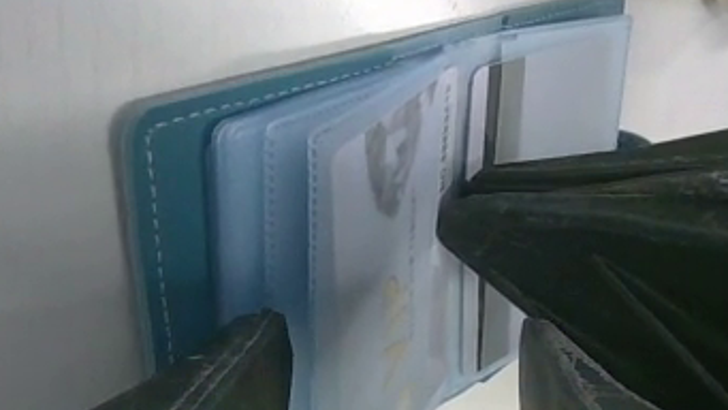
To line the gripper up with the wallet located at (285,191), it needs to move 2 cm to the left.
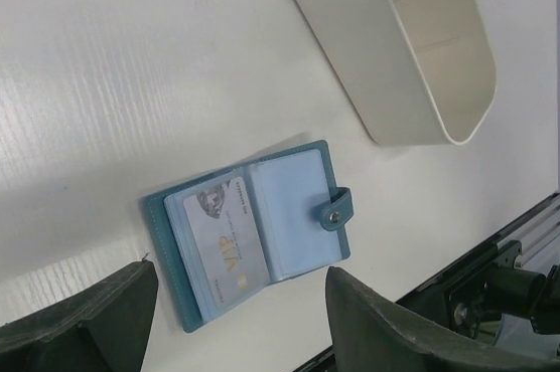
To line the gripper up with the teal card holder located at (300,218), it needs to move 4 cm to the right.
